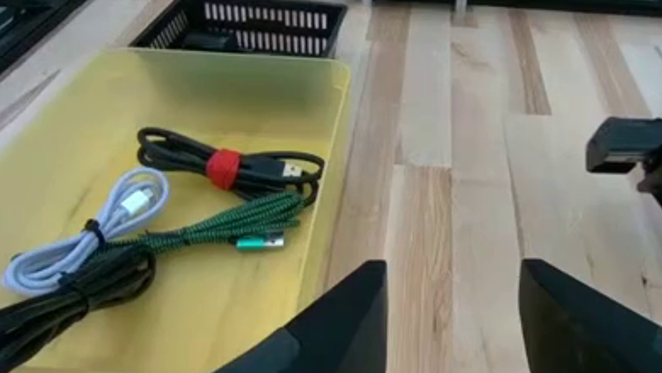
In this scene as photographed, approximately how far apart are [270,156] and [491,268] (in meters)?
0.17

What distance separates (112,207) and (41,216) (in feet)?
0.19

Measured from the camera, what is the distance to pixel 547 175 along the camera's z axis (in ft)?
1.30

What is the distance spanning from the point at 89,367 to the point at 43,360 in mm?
25

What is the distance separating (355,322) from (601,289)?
0.965 ft

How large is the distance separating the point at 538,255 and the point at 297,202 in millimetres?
161

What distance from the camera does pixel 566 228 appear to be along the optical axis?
35.6 centimetres

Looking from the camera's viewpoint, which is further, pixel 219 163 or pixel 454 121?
pixel 454 121

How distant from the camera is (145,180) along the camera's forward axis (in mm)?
376

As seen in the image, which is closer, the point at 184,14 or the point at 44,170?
the point at 44,170

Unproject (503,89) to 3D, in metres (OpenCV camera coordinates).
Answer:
(0.158, -0.089, 0.487)

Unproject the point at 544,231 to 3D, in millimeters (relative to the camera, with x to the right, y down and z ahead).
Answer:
(144, 31, 356)

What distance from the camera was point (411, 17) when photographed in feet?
1.96

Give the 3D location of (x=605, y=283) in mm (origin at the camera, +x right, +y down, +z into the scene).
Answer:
(170, 61, 320)

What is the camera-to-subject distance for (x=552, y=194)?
1.255 ft

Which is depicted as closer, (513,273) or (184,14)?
(513,273)

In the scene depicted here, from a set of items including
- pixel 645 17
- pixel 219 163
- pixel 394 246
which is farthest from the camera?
pixel 645 17

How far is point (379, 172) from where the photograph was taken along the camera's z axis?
0.41 meters

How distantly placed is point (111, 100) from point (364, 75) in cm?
21.2

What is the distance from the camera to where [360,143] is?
0.44 meters

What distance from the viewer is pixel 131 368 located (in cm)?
30.2

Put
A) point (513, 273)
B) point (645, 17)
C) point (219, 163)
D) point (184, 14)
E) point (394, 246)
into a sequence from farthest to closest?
point (645, 17) > point (184, 14) > point (219, 163) > point (394, 246) > point (513, 273)

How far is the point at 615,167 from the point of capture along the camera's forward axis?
32.3 centimetres
